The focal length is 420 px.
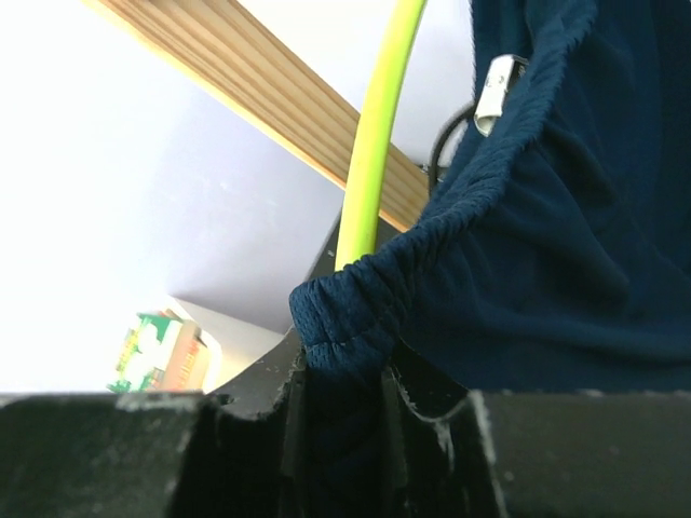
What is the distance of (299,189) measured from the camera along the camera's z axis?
866mm

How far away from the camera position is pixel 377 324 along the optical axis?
0.312ft

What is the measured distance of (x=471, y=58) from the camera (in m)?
0.469

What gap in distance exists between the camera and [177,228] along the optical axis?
75.1 cm

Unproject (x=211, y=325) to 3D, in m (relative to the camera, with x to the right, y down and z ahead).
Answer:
(-0.215, 0.096, 0.654)

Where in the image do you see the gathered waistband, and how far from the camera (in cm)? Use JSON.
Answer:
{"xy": [356, 325], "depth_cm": 9.3}

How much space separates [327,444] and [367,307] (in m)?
0.031

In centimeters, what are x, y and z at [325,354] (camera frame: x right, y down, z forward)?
(-0.5, 2.0, 9.3)

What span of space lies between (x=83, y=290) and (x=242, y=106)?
604 millimetres

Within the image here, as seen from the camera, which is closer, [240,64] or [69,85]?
[240,64]

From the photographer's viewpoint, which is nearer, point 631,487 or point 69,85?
point 631,487

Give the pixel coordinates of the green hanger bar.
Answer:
(374, 139)

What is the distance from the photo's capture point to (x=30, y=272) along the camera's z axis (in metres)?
0.645

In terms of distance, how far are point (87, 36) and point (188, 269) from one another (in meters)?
0.391

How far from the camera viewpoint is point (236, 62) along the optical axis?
0.744 feet

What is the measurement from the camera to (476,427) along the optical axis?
1.28 inches

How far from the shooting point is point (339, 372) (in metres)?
0.091

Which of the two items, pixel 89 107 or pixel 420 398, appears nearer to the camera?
pixel 420 398

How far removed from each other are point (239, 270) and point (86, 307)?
0.265 metres
